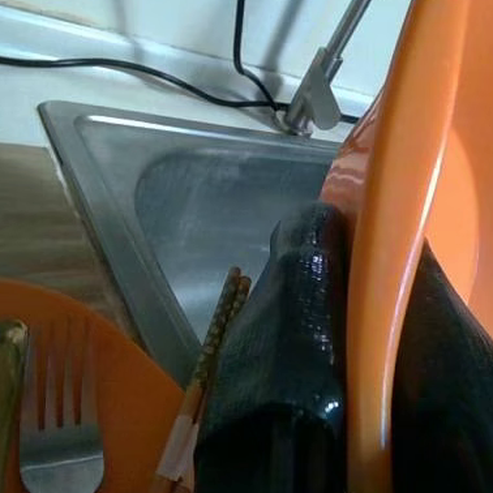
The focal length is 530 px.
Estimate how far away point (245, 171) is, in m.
0.483
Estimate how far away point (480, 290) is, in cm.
19.3
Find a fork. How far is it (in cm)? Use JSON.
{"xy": [60, 453], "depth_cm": 17.2}
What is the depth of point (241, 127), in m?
0.510
